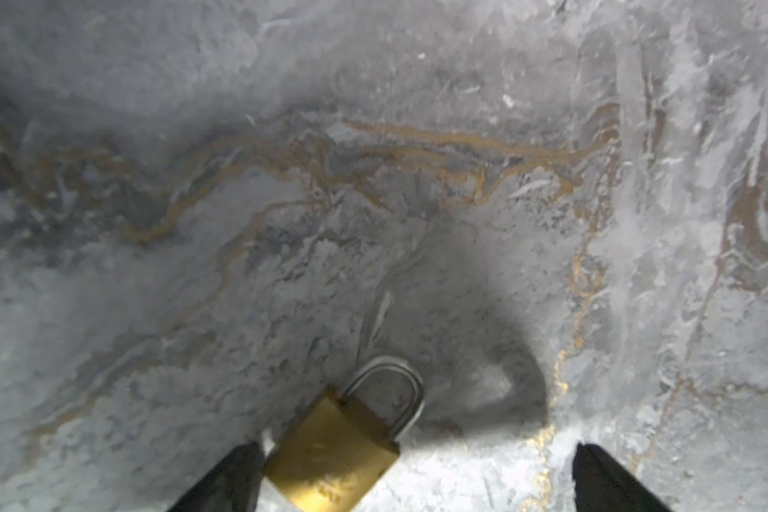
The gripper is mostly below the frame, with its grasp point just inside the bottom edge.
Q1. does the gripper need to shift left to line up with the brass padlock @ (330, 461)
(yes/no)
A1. yes

